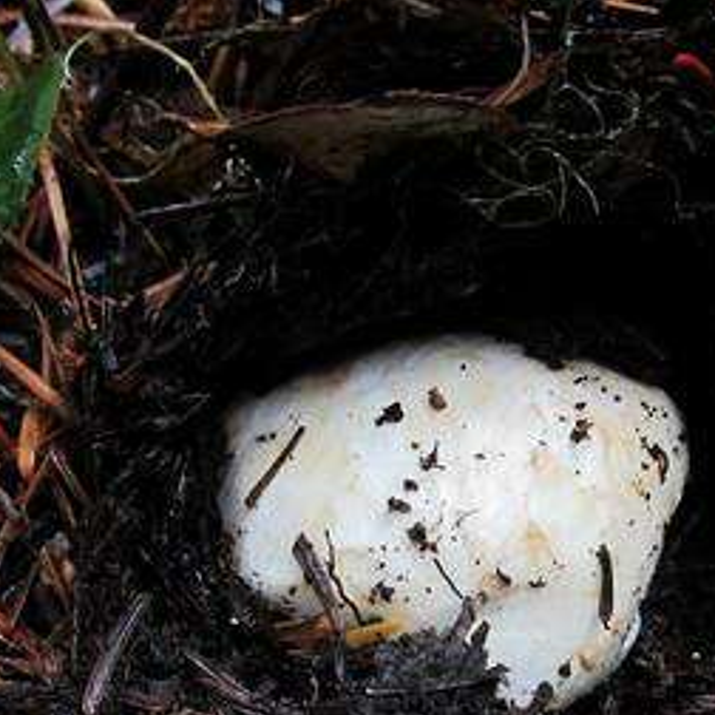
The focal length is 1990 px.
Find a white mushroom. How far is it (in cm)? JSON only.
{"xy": [463, 500], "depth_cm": 27.1}
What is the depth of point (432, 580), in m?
0.271
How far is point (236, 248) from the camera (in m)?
0.264
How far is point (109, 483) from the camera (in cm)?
27.3
